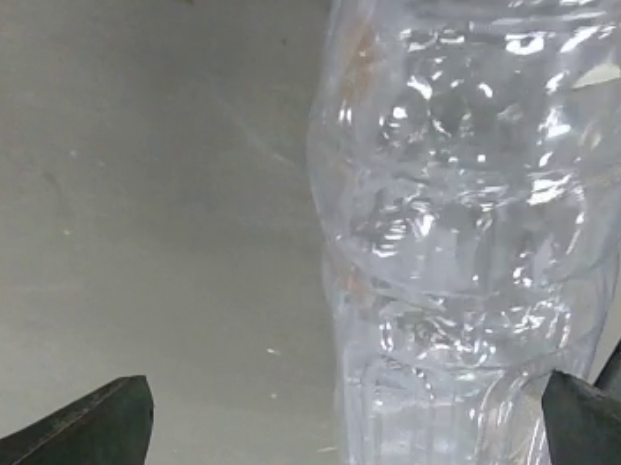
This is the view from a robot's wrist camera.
Can you tell how far the surface at column 172, row 242 is from the camera? about 203 millimeters
Which is more close to camera, the surface at column 23, row 206 or the surface at column 390, row 205? the surface at column 390, row 205
quick q: the surface at column 611, row 44 under 60 millimeters from the cam? Return a boolean. false
Guess how far the surface at column 611, row 175 is from the lens. about 157 millimeters
